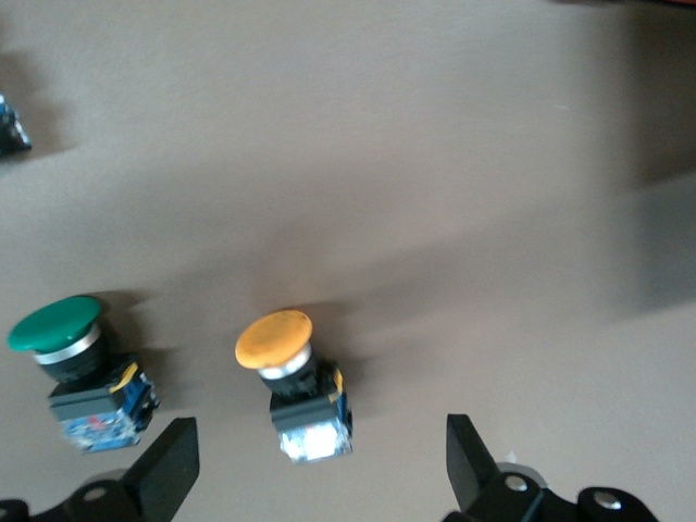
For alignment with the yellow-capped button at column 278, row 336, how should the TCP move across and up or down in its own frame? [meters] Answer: left by 0.024 meters; up by 0.026 meters
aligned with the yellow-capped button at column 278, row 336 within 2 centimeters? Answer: nope
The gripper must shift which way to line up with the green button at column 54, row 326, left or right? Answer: left
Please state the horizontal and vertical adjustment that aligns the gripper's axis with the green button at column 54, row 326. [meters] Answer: left by 0.129 meters; up by 0.031 meters
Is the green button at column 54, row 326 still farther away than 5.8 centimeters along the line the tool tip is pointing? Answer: nope
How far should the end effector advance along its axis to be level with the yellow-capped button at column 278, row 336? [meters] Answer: 0.037 meters
